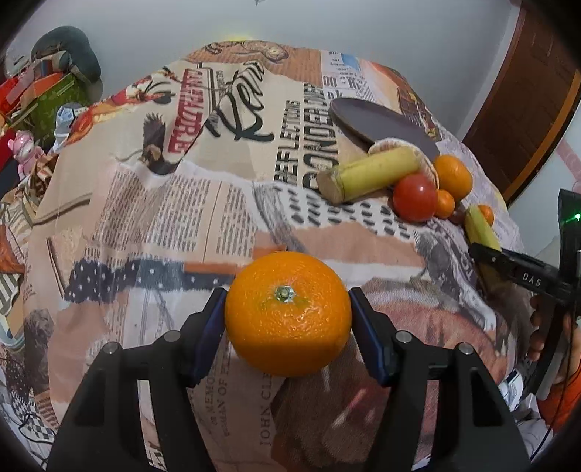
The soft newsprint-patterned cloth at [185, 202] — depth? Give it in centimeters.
16.7

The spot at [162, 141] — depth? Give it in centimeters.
21.1

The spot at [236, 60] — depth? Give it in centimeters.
36.3

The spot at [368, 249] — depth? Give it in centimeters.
17.0

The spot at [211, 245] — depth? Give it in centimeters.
15.8

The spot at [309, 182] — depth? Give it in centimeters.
21.9

